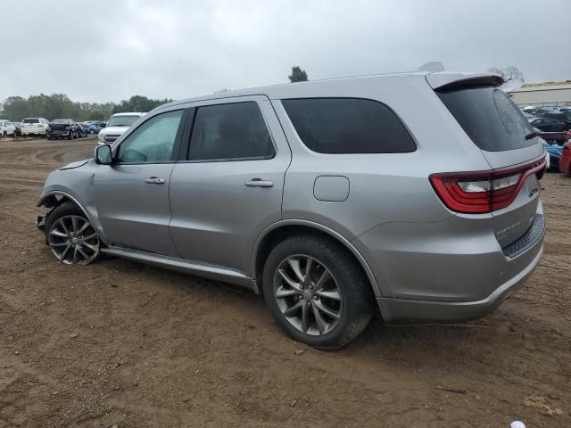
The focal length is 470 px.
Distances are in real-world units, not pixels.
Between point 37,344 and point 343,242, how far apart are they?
7.83ft

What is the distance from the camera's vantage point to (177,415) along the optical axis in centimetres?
265

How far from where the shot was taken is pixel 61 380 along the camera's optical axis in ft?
9.80

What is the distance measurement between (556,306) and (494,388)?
1503 mm

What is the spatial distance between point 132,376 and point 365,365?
153 cm

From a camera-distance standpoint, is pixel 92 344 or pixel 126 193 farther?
pixel 126 193

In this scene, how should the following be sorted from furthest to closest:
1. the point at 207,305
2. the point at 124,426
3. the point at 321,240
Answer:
1. the point at 207,305
2. the point at 321,240
3. the point at 124,426

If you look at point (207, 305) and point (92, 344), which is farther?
point (207, 305)

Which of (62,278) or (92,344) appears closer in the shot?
(92,344)

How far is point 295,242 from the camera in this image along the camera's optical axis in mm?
3170

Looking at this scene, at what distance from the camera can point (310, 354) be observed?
3248mm

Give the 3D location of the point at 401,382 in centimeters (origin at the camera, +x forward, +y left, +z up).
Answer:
(293, -73, -105)

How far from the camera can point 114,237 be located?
4.60 m

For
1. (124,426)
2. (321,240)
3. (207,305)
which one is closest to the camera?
(124,426)

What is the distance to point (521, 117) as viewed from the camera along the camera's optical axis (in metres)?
3.32

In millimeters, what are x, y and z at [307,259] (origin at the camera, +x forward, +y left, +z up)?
(3156, -147, -310)

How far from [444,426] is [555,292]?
92.3 inches

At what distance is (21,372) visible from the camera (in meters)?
3.08

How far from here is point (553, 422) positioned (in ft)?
8.25

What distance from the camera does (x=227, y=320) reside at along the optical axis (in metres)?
3.81

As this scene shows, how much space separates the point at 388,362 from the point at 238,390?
3.38 ft

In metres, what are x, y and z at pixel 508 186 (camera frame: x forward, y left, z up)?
(2.71, -1.29, 0.16)

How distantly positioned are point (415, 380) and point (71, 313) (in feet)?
9.30
